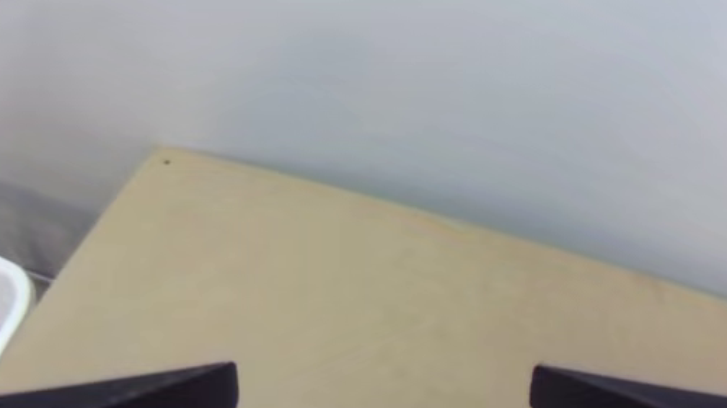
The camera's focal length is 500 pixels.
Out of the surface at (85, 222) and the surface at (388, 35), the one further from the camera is the surface at (85, 222).
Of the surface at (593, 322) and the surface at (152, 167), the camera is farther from the surface at (152, 167).
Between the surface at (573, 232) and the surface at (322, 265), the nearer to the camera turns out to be the surface at (322, 265).
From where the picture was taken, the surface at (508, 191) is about 52.7cm away.
